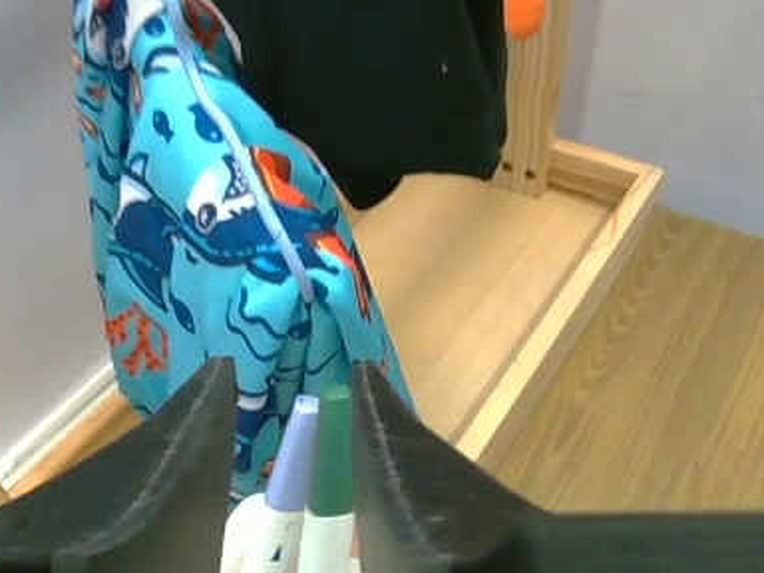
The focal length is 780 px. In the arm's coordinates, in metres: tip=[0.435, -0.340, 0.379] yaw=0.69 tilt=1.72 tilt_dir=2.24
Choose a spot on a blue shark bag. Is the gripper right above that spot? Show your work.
Blue shark bag: at (197, 285)
Where the gripper would land: (330, 561)
Gap right in the image ≈ -0.041 m
Gap up in the image ≈ 0.091 m
Image right, in the arm's axes = (cos(yaw), sin(yaw)) = (cos(0.69), sin(0.69)) = (0.771, 0.637)
Image up, in the arm's axes = (-sin(yaw), cos(yaw)) = (-0.637, 0.771)
Move = gap right · image right + gap up · image up = -0.041 · (0.771, 0.637) + 0.091 · (-0.637, 0.771) = (-0.090, 0.044) m
Target = tip + move = (0.435, -0.340) + (-0.090, 0.044) = (0.345, -0.296) m
Length of the move = √((-0.090)² + 0.044²) = 0.100 m
Lined up (within 0.02 m)? 0.100 ≥ 0.02, so no
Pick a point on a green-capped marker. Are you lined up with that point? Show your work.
Green-capped marker: at (331, 464)
Where the gripper would land: (330, 561)
Gap right in the image ≈ 0.002 m
Gap up in the image ≈ 0.022 m
Image right, in the arm's axes = (cos(yaw), sin(yaw)) = (cos(0.69), sin(0.69)) = (0.771, 0.637)
Image up, in the arm's axes = (-sin(yaw), cos(yaw)) = (-0.637, 0.771)
Move = gap right · image right + gap up · image up = 0.002 · (0.771, 0.637) + 0.022 · (-0.637, 0.771) = (-0.012, 0.018) m
Target = tip + move = (0.435, -0.340) + (-0.012, 0.018) = (0.423, -0.322) m
Length of the move = √((-0.012)² + 0.018²) = 0.022 m
Lined up (within 0.02 m)? 0.022 ≥ 0.02, so no
